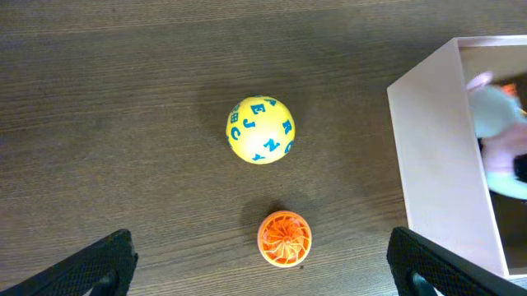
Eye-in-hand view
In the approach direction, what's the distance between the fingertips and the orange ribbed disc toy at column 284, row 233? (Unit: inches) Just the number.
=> 4.7
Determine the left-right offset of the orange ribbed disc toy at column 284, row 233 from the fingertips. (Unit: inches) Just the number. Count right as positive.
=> 0.7
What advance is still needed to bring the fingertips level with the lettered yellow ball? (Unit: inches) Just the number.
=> 5.7
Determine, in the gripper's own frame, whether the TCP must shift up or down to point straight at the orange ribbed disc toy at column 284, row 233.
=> down
